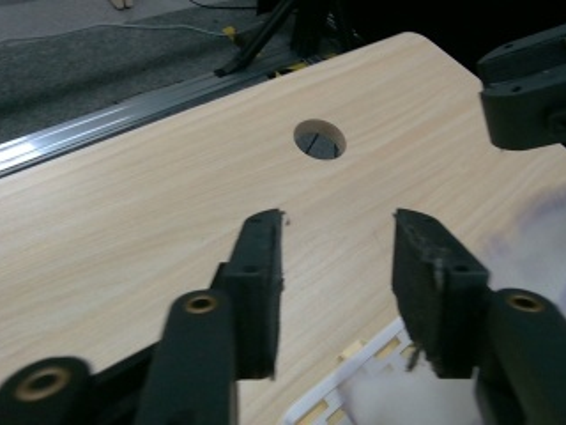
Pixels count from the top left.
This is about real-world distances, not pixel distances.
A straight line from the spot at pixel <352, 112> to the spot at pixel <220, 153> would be 14.3 cm long.
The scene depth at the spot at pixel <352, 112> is 37.7 cm.
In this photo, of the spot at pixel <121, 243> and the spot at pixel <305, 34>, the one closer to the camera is the spot at pixel <121, 243>.
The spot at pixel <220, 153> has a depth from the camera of 31.9 cm.
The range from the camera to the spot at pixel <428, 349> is 7.5 cm.
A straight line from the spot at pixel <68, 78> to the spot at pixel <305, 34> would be 78.4 cm long.
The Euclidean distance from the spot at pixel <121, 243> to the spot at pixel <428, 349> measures 23.1 cm.
